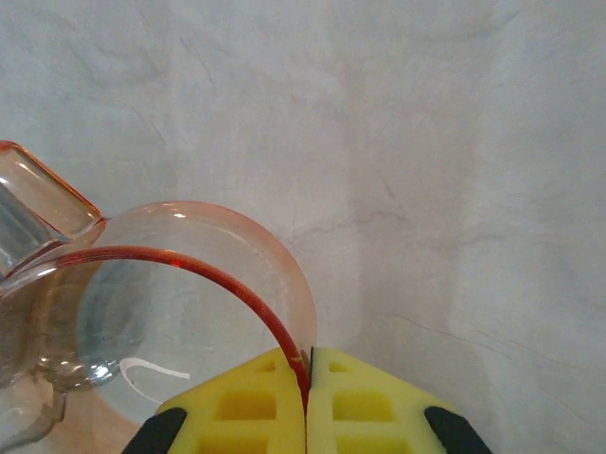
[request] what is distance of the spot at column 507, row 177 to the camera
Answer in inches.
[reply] 8.5 inches
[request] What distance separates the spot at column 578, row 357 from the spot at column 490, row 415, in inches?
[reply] 2.1 inches
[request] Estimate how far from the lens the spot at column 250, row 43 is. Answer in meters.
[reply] 0.265 meters
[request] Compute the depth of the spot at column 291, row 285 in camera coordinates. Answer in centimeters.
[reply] 22.9 centimeters
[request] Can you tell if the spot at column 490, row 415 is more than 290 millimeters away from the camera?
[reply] no
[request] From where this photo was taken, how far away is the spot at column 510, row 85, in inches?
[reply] 8.8 inches
